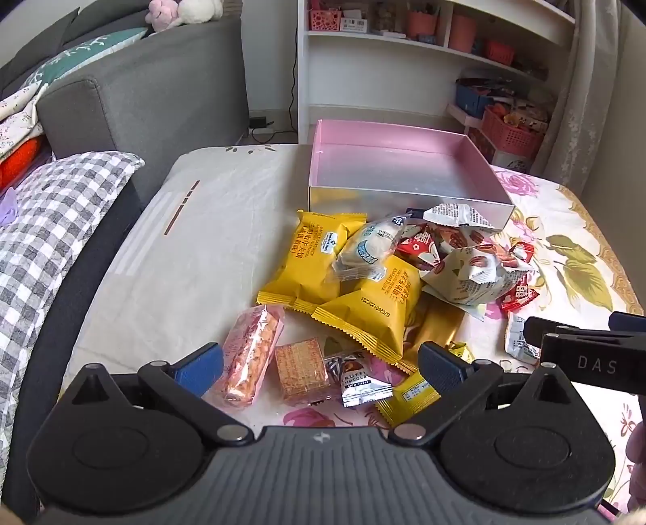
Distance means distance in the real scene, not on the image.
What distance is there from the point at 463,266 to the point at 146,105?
57.0 centimetres

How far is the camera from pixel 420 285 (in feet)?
0.85

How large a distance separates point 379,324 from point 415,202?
163 mm

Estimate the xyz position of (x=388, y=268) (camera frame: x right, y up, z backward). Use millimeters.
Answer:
(58, 6, -254)

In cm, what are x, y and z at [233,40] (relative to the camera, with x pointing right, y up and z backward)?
(-28.9, 78.3, -74.3)

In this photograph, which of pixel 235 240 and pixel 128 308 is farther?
pixel 235 240

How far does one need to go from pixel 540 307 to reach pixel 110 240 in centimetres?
57.5

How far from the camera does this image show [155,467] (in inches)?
1.72

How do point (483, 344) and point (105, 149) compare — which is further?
point (105, 149)

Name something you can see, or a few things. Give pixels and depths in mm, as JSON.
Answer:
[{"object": "grey sofa", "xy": [141, 101], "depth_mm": 406}, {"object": "chocolate packet", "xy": [359, 380], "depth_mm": 202}, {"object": "pink bar", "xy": [250, 355], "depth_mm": 207}, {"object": "square biscuit", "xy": [301, 370], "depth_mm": 215}, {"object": "empty pink-lined silver box", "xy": [404, 162], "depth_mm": 430}]

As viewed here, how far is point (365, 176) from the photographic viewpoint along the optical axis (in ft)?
1.32

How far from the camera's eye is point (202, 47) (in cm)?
56.2

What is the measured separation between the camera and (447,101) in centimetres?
108.0

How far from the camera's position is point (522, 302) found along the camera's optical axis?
0.859 feet

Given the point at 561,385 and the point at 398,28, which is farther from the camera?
the point at 398,28

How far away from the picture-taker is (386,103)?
1123 millimetres

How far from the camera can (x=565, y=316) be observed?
10.30 inches

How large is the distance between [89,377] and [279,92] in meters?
1.25
